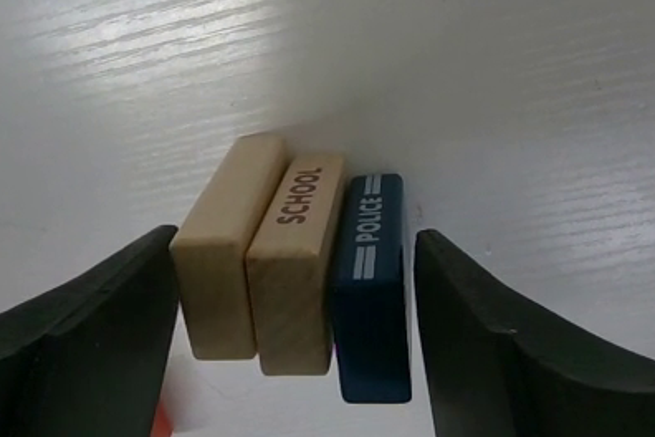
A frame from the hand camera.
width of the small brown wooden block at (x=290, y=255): 1.6 cm.
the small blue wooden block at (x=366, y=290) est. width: 1.5 cm.
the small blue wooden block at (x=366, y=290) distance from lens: 12.7 cm.
